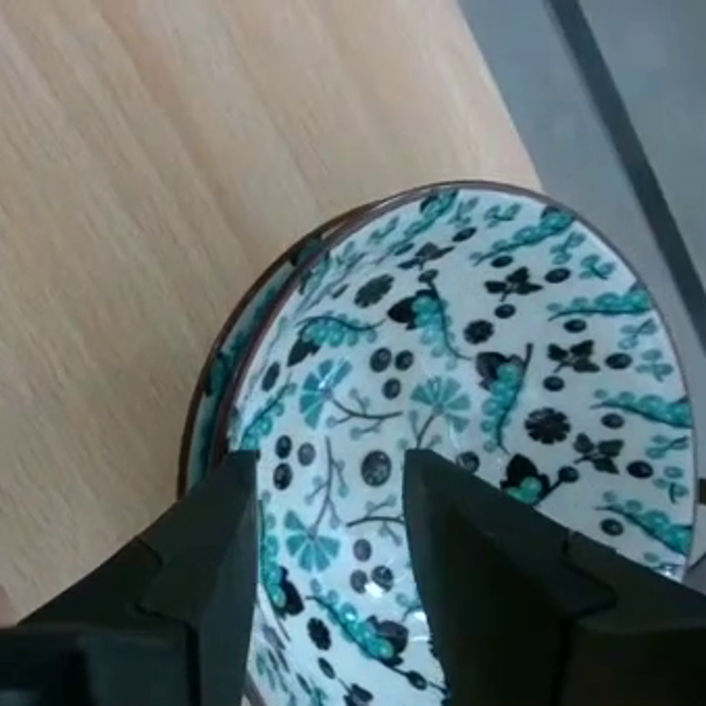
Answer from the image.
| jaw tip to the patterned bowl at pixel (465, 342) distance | 8 centimeters |
